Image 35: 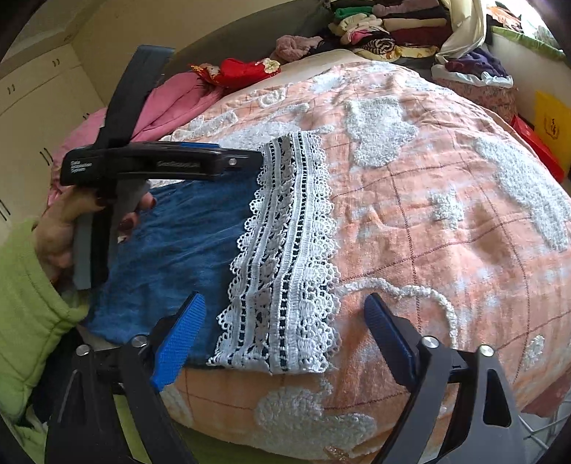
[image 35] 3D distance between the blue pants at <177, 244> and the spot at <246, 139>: 22.2 cm.
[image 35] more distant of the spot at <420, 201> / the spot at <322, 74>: The spot at <322, 74>.
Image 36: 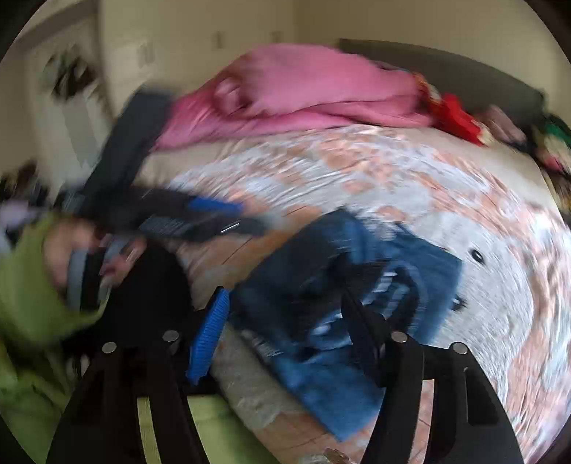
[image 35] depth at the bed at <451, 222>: 12.1 cm.
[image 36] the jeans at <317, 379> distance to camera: 16.2 cm.
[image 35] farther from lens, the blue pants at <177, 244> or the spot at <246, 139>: The spot at <246, 139>.
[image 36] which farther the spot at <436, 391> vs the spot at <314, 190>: The spot at <314, 190>.
